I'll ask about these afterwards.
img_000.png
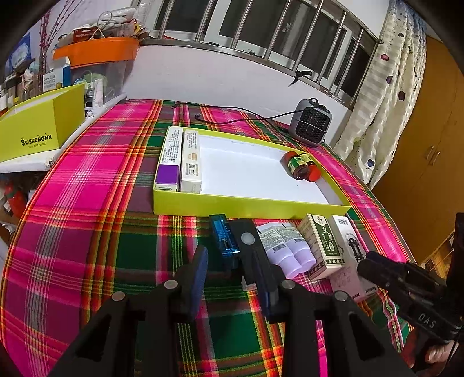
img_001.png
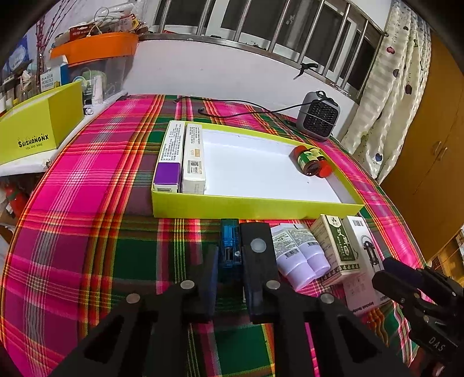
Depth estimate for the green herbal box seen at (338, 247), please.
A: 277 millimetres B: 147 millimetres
B
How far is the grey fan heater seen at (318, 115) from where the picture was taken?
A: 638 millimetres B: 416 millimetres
B
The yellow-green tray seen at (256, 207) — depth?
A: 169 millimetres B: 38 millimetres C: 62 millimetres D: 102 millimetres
A
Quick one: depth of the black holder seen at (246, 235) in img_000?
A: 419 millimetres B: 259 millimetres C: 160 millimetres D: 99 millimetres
C
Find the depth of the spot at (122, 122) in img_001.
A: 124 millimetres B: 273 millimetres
B
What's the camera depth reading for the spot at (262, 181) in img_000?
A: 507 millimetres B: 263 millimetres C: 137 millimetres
B
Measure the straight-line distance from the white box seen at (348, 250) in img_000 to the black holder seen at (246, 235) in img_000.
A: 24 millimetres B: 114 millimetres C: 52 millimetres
B
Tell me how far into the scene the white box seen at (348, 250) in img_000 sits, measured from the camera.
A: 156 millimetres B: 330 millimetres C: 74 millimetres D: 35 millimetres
A
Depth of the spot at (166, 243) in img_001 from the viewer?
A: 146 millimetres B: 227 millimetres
A
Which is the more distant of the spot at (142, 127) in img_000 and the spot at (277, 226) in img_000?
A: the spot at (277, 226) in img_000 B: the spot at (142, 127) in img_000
B
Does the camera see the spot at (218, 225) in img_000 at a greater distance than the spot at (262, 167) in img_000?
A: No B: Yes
A
